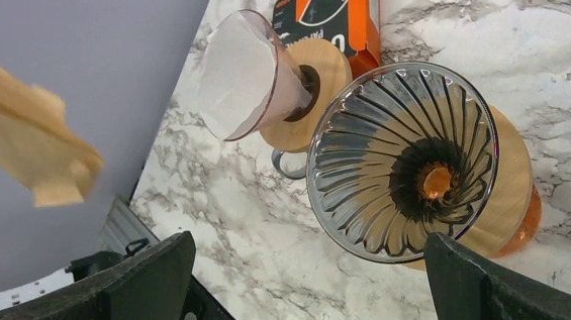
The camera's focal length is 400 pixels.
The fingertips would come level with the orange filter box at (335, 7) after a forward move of 385 mm.
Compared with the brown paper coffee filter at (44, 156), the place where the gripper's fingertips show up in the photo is lower.
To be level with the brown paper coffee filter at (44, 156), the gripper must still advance 79 mm.
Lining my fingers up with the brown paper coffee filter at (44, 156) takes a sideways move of 153 mm to the left.
